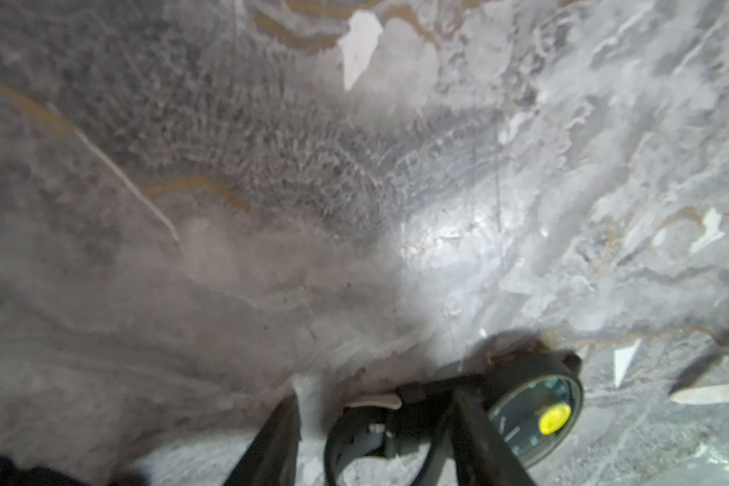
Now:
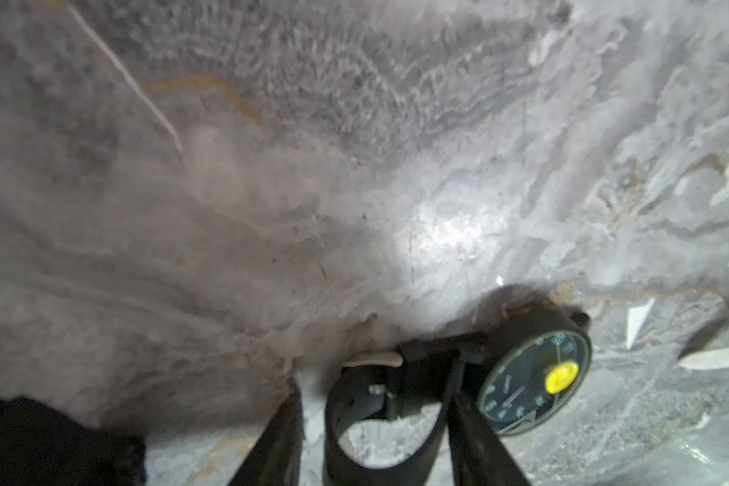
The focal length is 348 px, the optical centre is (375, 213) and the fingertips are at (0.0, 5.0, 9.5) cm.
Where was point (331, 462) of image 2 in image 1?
out of view
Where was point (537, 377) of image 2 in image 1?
[531, 419]
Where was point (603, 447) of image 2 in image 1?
[599, 478]
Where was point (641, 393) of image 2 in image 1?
[634, 427]
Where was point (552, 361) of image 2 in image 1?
[545, 403]
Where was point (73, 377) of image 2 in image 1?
[85, 437]
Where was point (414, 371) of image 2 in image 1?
[410, 414]
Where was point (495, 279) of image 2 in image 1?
[479, 332]
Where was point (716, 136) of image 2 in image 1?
[691, 190]
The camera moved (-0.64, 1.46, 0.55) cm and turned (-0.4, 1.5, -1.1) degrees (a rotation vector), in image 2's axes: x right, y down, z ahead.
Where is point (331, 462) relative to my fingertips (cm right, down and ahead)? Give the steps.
Same point in image 1: out of view, so can't triangulate
Estimated depth ≈ 8.4 cm
Right of the camera ≈ -1.1 cm
Down from the camera ≈ 5.7 cm
From the fingertips = (right, down, depth) - fingertips = (-1.1, 5.7, 8.4) - (0.0, 5.0, 9.5) = (-1.1, 0.7, -1.1) cm
Between the fingers? yes
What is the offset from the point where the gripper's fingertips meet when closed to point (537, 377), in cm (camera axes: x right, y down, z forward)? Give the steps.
Same point in image 1: (531, 419)
Lens distortion: small
With the camera's turn undone = (531, 419) rotated by (0.4, -1.5, 1.1) degrees = (516, 416)
Shift in y = 416 - 377 = 39 px
Pixels from centre = 416 - 213 = 203 px
Depth = (focal length * move down - pixels from centre * move ahead) / shift = (348 * 1.46 - 203 * 0.55) / 39 = (508.08 - 111.65) / 39 = 396.43 / 39 = 10.2 cm
Right of the camera ≈ 4.8 cm
Down from the camera ≈ 4.5 cm
From the fingertips = (right, down, depth) - fingertips = (4.8, 4.5, 10.2) - (0.0, 5.0, 9.5) = (4.8, -0.5, 0.7) cm
Between the fingers? maybe
